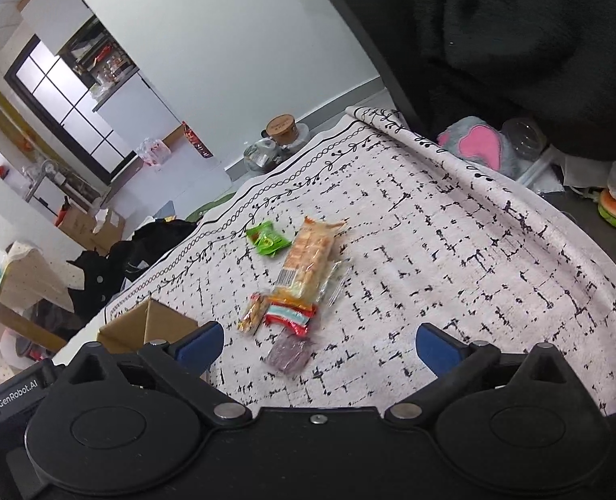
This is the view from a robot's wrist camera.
Give me the range from the camera to point (461, 86). (in centimeters) Round it. -> 27 centimetres
Find the distance between point (135, 177) and the camera. (in centimeters) Round it. -> 234 centimetres
Is point (358, 82) less than 300 centimetres out from the lens? Return a boolean. -> true
distance point (298, 254) and point (461, 86)
(in centimeters) Round it. -> 26 centimetres
From where the camera is, is point (364, 194) the more distant one compared to point (344, 285)? Return a boolean. -> true
Depth of point (454, 20) from the viewer, in centimeters? Round it. -> 19 centimetres
What is the distance between point (358, 82) and point (364, 194), measured point to point, in centimeters? Round it. -> 120 centimetres
